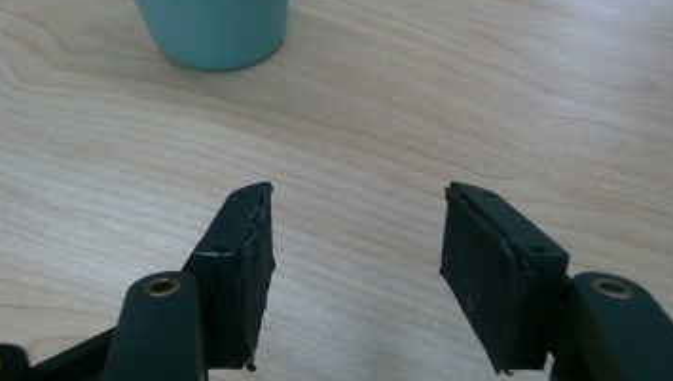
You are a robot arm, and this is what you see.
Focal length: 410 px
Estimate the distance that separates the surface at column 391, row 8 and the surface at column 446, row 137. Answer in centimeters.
9.6

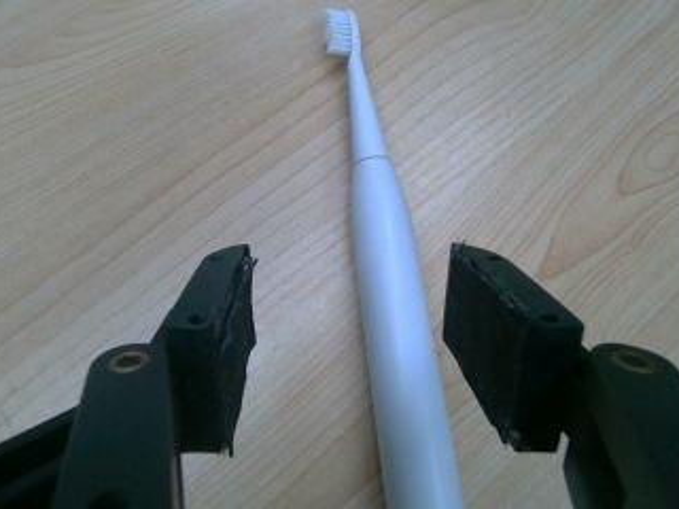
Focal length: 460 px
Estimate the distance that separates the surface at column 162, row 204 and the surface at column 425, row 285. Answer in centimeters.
11.5

